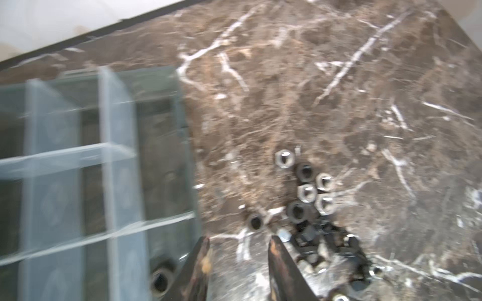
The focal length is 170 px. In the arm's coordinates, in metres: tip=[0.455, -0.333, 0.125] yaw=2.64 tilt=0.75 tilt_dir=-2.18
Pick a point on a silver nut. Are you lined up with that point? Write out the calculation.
Silver nut: pixel (283, 156)
Going straight down, the gripper lands at: (229, 221)
Error right in the picture ≈ 0.069 m
Error up in the picture ≈ 0.074 m
Picture right, in the arm's axes = (cos(yaw), sin(yaw)) = (cos(2.64), sin(2.64)) = (-0.877, 0.481)
Picture up, in the arm's axes = (-sin(yaw), cos(yaw)) = (-0.481, -0.877)
Move = error right × picture right + error up × picture up = 0.069 × (-0.877, 0.481) + 0.074 × (-0.481, -0.877) = (-0.096, -0.032) m
New position = tip + move = (0.455, -0.333) + (-0.096, -0.032) = (0.359, -0.365) m
Distance to move = √((-0.096)² + (-0.032)²) = 0.101 m
Lined up (within 0.02 m)? 0.101 ≥ 0.02, so no
